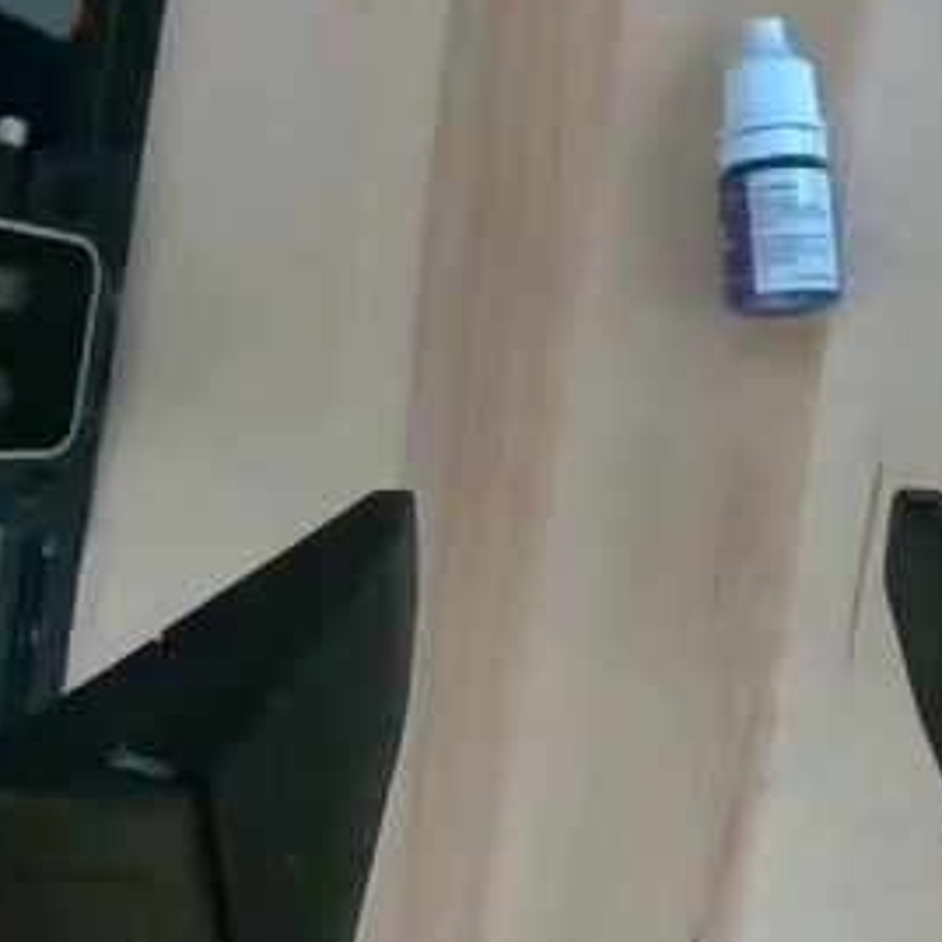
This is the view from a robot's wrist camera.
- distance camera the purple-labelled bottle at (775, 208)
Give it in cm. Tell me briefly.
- In this image, the depth of the purple-labelled bottle at (775, 208) is roughly 17.9 centimetres.
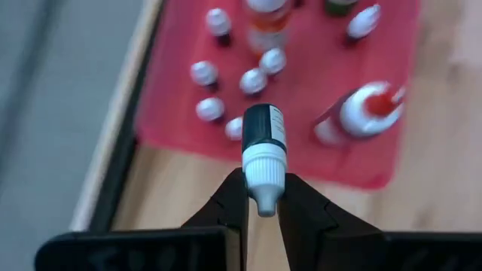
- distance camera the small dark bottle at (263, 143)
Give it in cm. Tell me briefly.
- In this image, the depth of the small dark bottle at (263, 143) is roughly 9.3 centimetres.
